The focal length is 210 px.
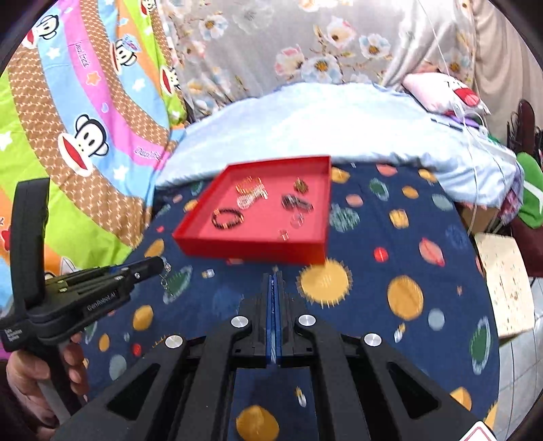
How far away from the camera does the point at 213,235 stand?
37.6 centimetres

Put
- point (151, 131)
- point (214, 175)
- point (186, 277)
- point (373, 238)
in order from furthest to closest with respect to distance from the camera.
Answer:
point (151, 131), point (214, 175), point (186, 277), point (373, 238)

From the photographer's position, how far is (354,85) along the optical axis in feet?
2.897

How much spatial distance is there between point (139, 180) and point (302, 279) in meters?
0.579

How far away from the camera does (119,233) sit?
45.3cm

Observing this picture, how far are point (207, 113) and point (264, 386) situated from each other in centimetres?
138.0

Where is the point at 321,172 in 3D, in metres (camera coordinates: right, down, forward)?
(0.106, -0.121, 0.431)

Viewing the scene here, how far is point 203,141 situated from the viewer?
701 mm

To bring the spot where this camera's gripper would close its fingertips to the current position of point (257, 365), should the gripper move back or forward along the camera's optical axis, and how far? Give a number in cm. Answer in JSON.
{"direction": "back", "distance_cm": 6.2}

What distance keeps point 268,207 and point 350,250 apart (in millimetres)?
182

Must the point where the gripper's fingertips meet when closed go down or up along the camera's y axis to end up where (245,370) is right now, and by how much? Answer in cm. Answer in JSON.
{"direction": "down", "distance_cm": 12.4}

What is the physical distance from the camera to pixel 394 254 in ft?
0.846

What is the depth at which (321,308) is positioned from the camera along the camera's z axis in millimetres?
233

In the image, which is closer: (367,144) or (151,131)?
(367,144)

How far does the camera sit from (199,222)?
385 millimetres

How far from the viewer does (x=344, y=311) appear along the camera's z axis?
22.2cm

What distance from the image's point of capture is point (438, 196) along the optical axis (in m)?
0.314

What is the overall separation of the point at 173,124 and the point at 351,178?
954 millimetres

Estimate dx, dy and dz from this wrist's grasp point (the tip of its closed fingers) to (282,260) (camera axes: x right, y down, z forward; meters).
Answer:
(0.013, 0.008, 0.158)

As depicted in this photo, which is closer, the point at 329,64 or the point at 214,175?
the point at 214,175

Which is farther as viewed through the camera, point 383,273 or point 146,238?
point 146,238

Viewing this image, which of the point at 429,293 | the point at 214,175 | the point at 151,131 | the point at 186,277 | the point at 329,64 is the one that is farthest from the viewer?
the point at 329,64

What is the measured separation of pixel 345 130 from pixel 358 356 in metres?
0.597

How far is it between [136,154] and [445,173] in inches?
37.22

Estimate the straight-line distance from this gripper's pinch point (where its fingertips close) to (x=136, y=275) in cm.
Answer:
12.3

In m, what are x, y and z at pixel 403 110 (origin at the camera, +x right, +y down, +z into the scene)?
(0.540, -0.490, 0.642)

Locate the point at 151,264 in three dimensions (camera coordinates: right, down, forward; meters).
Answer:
(-0.117, 0.034, 0.177)
